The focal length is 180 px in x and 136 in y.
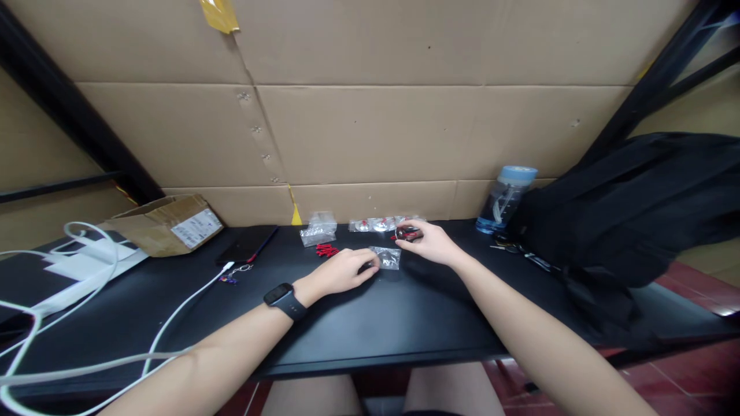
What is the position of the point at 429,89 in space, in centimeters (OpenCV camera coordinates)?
(10.7, -32.0, 37.7)

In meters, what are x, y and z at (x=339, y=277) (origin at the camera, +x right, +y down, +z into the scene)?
(-0.065, 0.161, 0.309)

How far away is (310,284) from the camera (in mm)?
290

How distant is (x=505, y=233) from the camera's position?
0.503 m

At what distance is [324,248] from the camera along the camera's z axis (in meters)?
0.455

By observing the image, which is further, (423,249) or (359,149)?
(359,149)

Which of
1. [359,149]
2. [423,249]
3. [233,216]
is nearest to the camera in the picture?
[423,249]

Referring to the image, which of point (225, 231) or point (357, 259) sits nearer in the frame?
point (357, 259)

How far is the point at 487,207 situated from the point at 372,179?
0.340 meters

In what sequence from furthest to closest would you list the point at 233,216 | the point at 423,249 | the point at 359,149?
the point at 233,216, the point at 359,149, the point at 423,249

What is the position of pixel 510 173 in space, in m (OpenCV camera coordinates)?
(0.313, -0.099, 0.428)

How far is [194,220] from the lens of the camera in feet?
1.486

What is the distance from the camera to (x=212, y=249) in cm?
48.0

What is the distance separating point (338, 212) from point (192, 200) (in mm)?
366

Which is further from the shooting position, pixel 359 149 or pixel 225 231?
pixel 225 231

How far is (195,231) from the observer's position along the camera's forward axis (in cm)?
45.1

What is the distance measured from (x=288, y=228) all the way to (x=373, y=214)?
267 millimetres

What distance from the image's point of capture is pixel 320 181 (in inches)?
19.42

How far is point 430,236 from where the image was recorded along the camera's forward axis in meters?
0.339

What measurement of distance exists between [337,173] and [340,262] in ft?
0.967

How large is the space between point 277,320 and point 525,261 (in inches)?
20.68

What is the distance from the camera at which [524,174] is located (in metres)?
0.422

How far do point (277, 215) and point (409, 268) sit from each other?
16.67 inches
